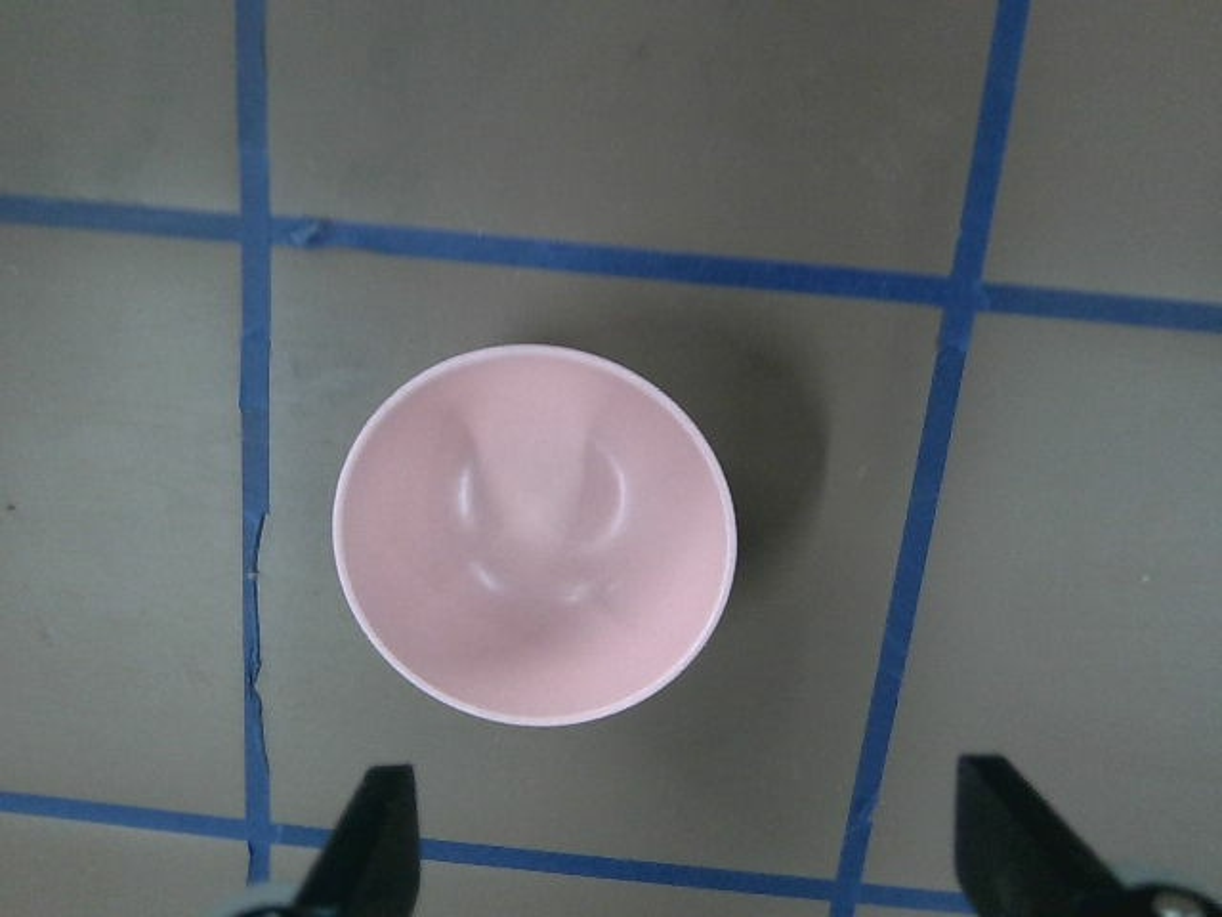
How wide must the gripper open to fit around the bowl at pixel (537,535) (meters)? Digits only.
0.119
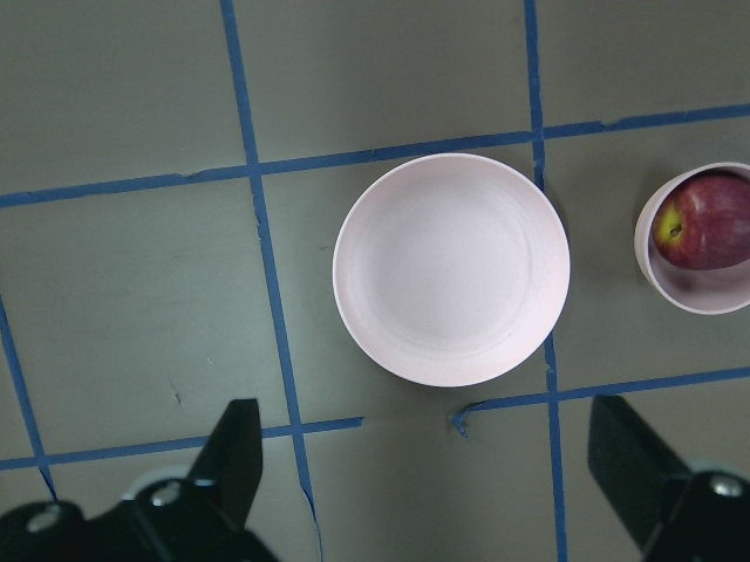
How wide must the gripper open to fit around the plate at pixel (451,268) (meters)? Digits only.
0.198
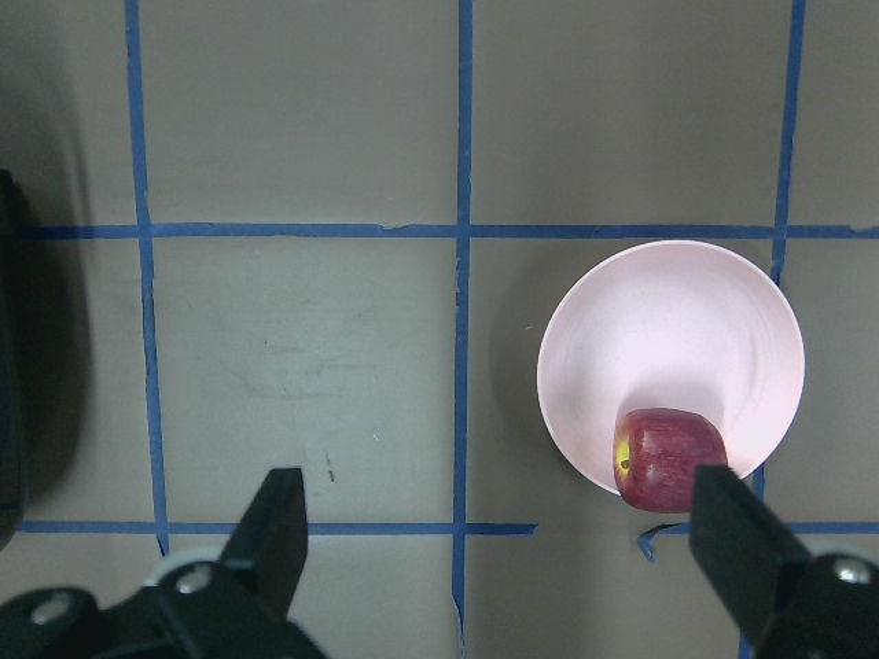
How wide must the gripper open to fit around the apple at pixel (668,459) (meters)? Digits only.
0.075
